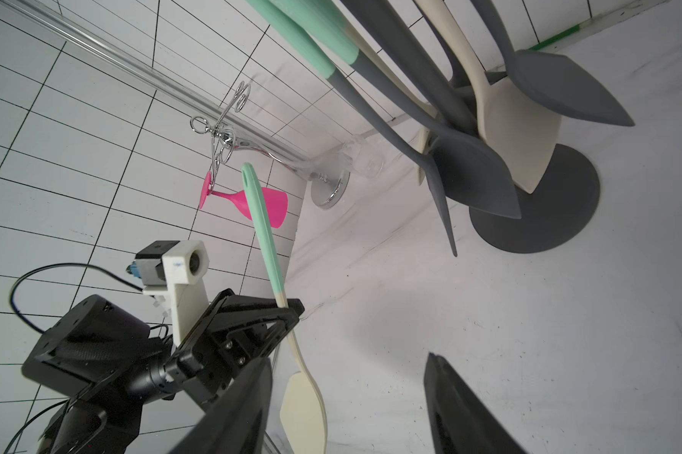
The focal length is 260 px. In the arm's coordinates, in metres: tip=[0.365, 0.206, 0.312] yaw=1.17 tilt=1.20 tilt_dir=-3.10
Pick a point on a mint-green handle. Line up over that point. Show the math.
Mint-green handle: at (255, 208)
Where the gripper would land: (553, 385)
Gap right in the picture ≈ -0.107 m
Gap up in the picture ≈ 0.117 m
Picture right, in the arm's axes = (cos(yaw), sin(yaw)) = (cos(1.17), sin(1.17)) = (0.390, 0.921)
Picture up, in the arm's axes = (-sin(yaw), cos(yaw)) = (-0.921, 0.390)
Move = gap right * picture right + gap up * picture up = -0.107 * (0.390, 0.921) + 0.117 * (-0.921, 0.390) = (-0.149, -0.053) m
Target = tip + move = (0.365, 0.206) + (-0.149, -0.053) = (0.216, 0.153) m
Distance to move = sqrt((-0.149)^2 + (-0.053)^2) = 0.158 m
Lined up to begin with (within 0.02 m)? 0.158 >= 0.02, so no
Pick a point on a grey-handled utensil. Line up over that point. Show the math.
Grey-handled utensil: at (547, 75)
Where the gripper would land: (553, 385)
Gap right in the picture ≈ 0.100 m (measured in the arm's xy plane; from this camera angle, the point appears left of the landing spot)
Gap up in the picture ≈ 0.198 m
Picture right, in the arm's axes = (cos(yaw), sin(yaw)) = (cos(1.17), sin(1.17)) = (0.390, 0.921)
Picture up, in the arm's axes = (-sin(yaw), cos(yaw)) = (-0.921, 0.390)
Move = gap right * picture right + gap up * picture up = 0.100 * (0.390, 0.921) + 0.198 * (-0.921, 0.390) = (-0.143, 0.169) m
Target = tip + move = (0.365, 0.206) + (-0.143, 0.169) = (0.222, 0.375) m
Distance to move = sqrt((-0.143)^2 + 0.169^2) = 0.221 m
Lined up to begin with (within 0.02 m)? 0.221 >= 0.02, so no
